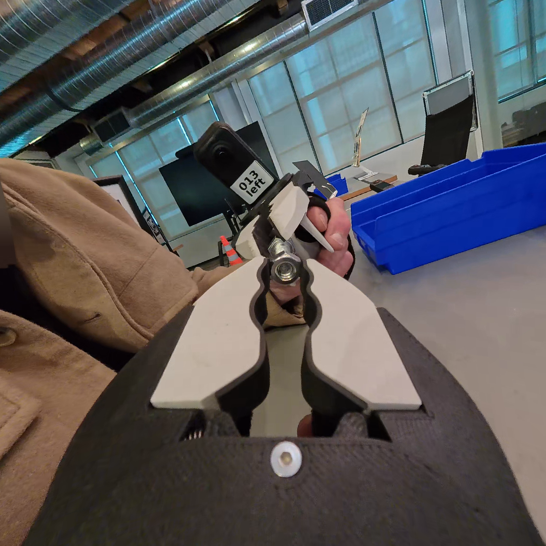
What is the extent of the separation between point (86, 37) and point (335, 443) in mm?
4497

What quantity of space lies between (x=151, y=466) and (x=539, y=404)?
24.2 centimetres

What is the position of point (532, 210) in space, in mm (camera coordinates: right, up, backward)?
(371, 89, -352)

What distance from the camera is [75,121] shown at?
172.59 inches

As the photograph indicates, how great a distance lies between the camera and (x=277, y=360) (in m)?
0.337

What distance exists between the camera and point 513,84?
13.010 ft

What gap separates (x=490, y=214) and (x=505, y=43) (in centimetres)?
581.2

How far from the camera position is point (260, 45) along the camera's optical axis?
382.5 centimetres

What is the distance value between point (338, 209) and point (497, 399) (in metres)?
0.198

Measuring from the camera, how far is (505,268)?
31.3cm

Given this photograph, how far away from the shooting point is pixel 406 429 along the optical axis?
57mm

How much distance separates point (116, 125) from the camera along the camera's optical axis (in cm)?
443.1

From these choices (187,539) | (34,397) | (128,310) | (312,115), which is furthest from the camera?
(312,115)

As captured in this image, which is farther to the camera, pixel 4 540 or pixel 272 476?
pixel 4 540

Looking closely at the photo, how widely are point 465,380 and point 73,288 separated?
1.176ft

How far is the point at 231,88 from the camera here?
457.1cm

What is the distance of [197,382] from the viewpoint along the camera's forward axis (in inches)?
2.71

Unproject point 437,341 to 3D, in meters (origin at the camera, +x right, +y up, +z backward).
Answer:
(0.167, -0.069, -0.254)

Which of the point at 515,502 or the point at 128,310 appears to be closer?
the point at 515,502

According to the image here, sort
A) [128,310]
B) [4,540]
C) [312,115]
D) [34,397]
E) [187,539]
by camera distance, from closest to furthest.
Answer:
[187,539] < [4,540] < [34,397] < [128,310] < [312,115]

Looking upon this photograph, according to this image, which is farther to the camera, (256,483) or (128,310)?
(128,310)

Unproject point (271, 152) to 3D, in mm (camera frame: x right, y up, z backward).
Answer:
(-15, 2237, -4875)

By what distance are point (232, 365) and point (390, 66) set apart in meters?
5.785
